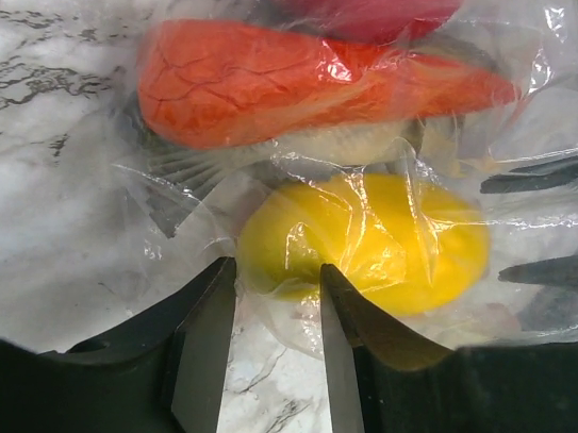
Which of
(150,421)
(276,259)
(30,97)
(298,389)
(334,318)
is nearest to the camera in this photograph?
(150,421)

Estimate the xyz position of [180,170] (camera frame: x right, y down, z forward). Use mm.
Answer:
(-40, -17, 156)

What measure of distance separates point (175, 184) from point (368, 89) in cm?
7.8

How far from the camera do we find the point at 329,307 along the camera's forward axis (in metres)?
0.115

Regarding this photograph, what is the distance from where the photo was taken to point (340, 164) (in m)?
0.164

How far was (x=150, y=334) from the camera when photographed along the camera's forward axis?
0.265 ft

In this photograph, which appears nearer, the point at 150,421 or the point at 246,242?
the point at 150,421

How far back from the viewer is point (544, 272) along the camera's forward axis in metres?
0.181

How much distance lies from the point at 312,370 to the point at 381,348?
0.176 m

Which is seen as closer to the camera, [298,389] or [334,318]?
[334,318]

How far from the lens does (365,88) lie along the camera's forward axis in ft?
0.442

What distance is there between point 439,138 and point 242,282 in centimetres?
10.7

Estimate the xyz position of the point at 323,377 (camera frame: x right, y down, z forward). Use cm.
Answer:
(2.0, 9.5, 24.5)

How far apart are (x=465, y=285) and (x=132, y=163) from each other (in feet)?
0.453

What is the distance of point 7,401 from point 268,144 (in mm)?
125

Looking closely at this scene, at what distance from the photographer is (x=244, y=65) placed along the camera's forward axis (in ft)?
0.395

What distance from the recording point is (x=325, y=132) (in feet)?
0.508

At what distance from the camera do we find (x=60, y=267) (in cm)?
14.2

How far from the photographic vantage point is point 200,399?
3.73 inches

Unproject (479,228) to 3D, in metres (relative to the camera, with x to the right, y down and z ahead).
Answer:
(0.082, 0.005, 0.179)

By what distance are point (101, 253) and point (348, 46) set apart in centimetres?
11.1

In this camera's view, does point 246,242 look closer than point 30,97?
No

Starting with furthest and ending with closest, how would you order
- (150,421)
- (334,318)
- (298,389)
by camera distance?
1. (298,389)
2. (334,318)
3. (150,421)
